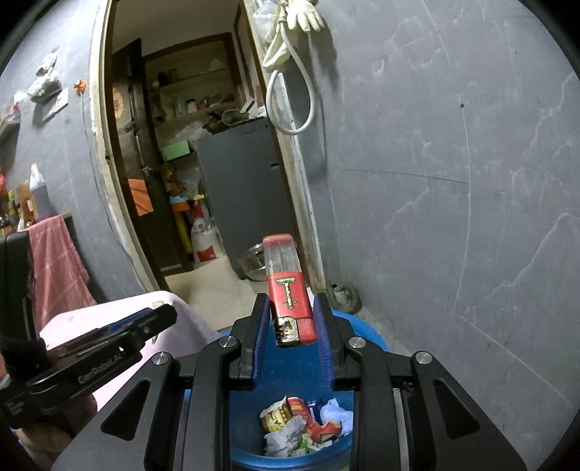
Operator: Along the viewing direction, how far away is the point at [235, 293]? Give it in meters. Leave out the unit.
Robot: 1.219
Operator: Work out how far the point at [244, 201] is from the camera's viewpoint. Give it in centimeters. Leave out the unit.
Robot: 117.5
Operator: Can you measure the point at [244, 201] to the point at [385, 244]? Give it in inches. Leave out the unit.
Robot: 31.1
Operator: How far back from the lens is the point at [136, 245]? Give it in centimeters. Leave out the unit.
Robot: 74.2
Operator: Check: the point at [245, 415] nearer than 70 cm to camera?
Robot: Yep
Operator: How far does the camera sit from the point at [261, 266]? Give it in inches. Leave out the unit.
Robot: 41.6
